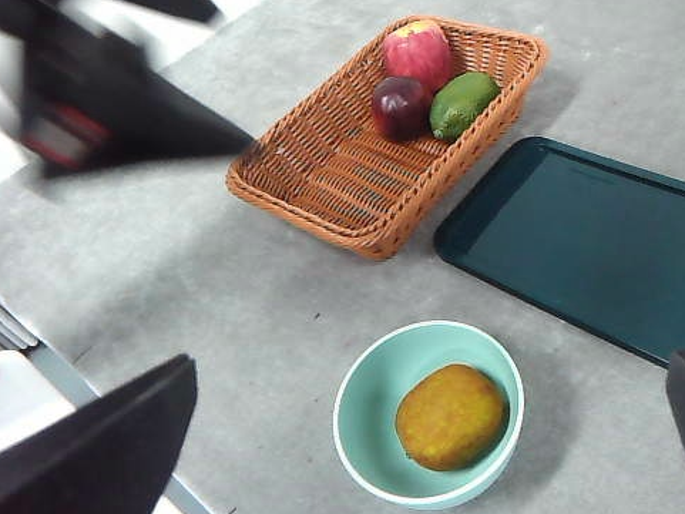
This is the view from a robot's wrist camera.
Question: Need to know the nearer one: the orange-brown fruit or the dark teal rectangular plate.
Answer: the orange-brown fruit

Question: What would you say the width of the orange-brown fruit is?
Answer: 3 inches

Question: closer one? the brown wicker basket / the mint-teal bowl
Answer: the mint-teal bowl

